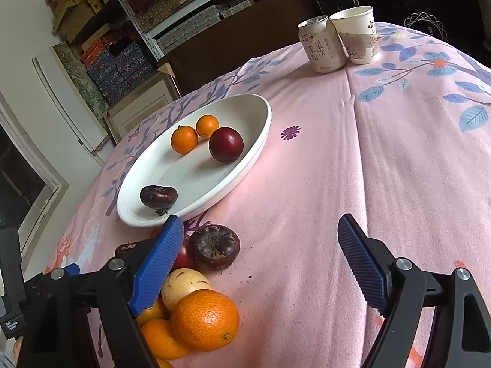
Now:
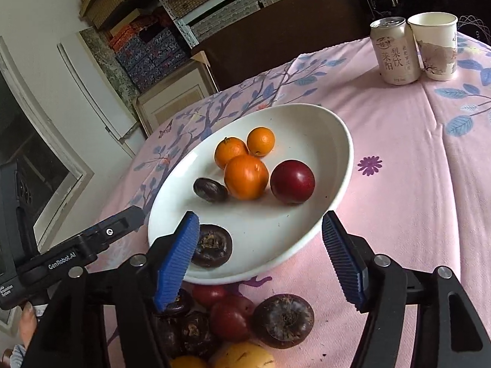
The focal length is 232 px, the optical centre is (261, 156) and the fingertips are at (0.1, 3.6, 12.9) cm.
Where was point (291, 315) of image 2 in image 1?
[218, 239]
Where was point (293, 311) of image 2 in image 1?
[220, 235]
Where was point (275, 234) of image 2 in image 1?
[212, 186]
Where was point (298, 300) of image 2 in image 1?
[225, 229]
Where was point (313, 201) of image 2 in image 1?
[241, 157]
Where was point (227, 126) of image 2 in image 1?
[183, 120]
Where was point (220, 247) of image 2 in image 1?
[167, 199]
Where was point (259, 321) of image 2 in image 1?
[193, 243]
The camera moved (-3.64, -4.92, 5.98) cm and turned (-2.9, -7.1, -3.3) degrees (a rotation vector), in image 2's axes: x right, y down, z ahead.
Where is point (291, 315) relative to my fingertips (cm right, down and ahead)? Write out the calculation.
Match in image 1: (218, 239)
Lens distortion: too large to triangulate
Depth by eye ≈ 12.6 cm
Right of the camera ≈ 1.9 cm
Down from the camera ≈ 10.6 cm
From the fingertips = (right, down, depth) − fingertips = (1.9, 10.6, 12.6) − (0.1, 3.6, 12.9) = (1.8, 7.0, -0.3) cm
Between the fingers? no
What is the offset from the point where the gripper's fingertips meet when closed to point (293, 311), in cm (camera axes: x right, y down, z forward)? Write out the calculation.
Match in image 1: (220, 235)
Lens distortion: too large to triangulate
Depth by eye ≈ 12.9 cm
Right of the camera ≈ 2.1 cm
Down from the camera ≈ 10.4 cm
From the fingertips = (right, down, depth) − fingertips = (2.1, 10.4, 12.9) − (0.1, 3.6, 12.9) = (2.0, 6.8, 0.0) cm
Between the fingers? no
